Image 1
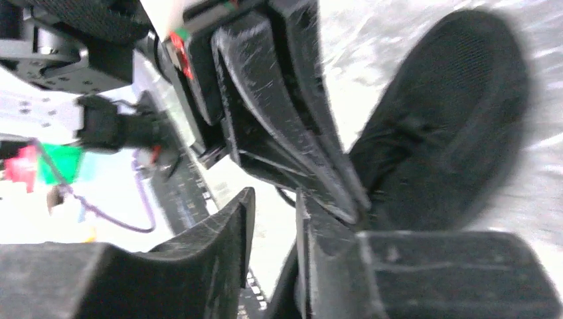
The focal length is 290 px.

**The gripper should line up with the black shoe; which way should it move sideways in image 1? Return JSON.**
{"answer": "right"}

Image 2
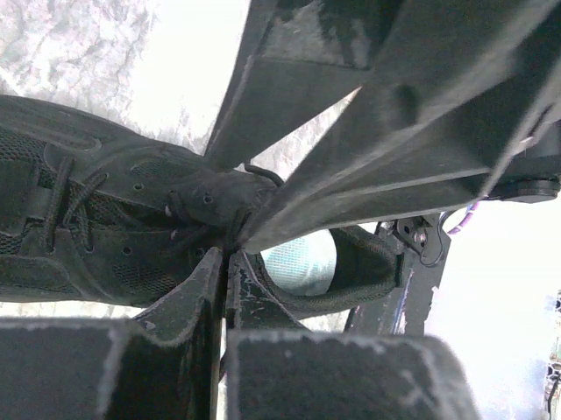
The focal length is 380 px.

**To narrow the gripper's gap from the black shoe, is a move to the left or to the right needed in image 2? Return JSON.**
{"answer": "left"}

